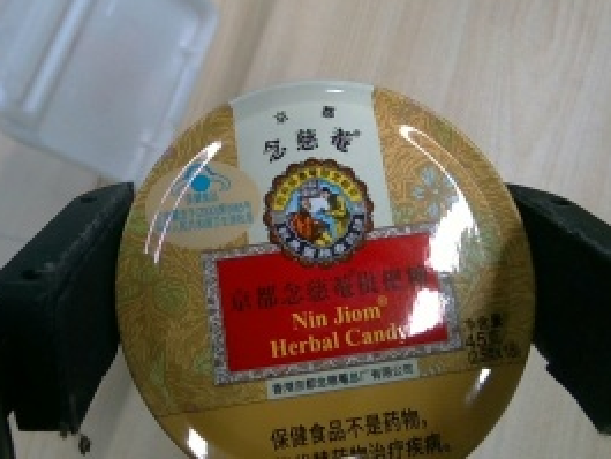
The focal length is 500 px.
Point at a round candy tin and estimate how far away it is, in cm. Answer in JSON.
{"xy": [323, 282], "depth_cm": 7.8}
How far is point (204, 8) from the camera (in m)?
0.171
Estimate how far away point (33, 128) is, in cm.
13.1
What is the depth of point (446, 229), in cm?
8.0
